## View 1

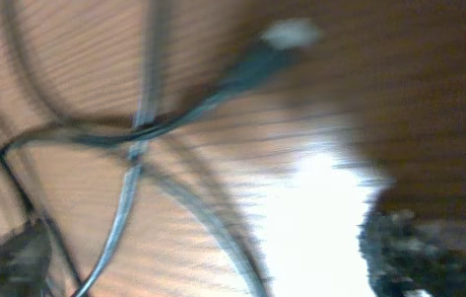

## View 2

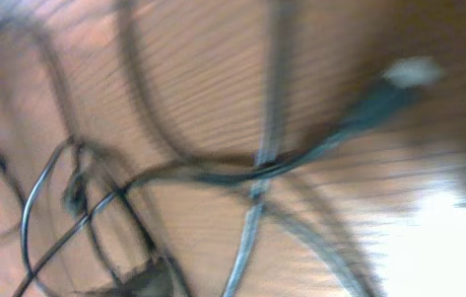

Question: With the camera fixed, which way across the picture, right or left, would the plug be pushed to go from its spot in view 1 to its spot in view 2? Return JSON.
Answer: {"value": "right"}

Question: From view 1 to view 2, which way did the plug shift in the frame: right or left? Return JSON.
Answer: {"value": "right"}

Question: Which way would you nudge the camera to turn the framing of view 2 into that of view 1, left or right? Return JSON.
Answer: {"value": "right"}

